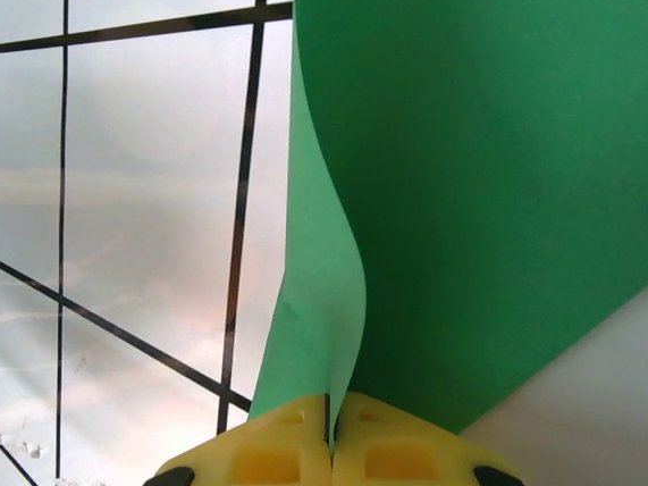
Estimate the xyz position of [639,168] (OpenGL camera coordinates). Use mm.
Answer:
(47, 11, -66)

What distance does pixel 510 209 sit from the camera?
76mm

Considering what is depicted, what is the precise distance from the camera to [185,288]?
0.133 meters

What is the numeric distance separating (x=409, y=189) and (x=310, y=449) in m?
0.049

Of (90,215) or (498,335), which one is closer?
(498,335)

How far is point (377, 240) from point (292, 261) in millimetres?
24

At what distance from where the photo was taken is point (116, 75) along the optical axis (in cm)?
14.8

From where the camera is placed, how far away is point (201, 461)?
65 millimetres

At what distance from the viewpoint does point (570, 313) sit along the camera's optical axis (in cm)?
7.3

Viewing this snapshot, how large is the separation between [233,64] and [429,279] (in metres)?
0.075

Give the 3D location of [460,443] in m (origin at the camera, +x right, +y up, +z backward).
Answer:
(0.021, -0.031, -0.069)

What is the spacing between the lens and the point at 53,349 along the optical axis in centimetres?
18.9

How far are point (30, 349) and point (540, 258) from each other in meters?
0.219

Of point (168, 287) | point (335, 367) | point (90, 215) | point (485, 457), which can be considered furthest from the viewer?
point (90, 215)

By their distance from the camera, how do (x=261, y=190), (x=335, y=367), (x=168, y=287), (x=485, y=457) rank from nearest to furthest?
(x=485, y=457)
(x=335, y=367)
(x=261, y=190)
(x=168, y=287)

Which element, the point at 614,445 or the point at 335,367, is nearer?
the point at 614,445

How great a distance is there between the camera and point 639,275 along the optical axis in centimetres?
6.7

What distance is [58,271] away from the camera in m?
0.181

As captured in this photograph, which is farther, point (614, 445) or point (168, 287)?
point (168, 287)

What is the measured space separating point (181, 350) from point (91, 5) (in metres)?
0.121

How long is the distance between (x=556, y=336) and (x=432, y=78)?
0.050 m

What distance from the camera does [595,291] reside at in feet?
0.231

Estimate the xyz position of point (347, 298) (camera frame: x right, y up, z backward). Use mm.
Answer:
(5, -11, -89)
